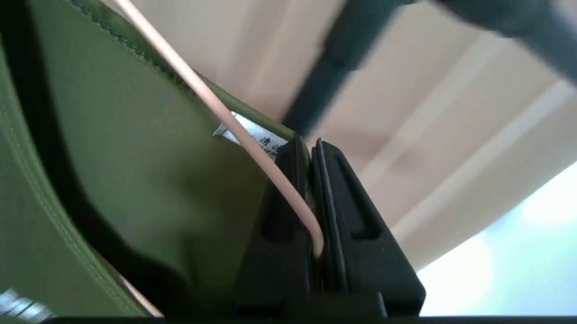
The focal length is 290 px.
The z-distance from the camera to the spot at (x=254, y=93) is 50 centimeters.
